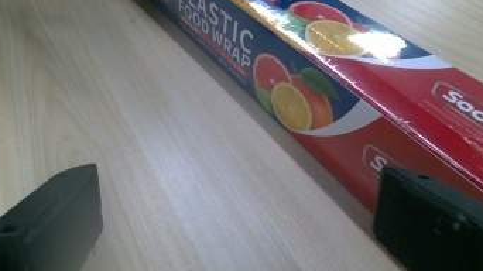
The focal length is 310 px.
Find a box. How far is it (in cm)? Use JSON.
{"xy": [377, 106], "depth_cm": 12.5}
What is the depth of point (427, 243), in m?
0.072
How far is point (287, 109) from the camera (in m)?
0.172
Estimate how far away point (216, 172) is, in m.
0.166
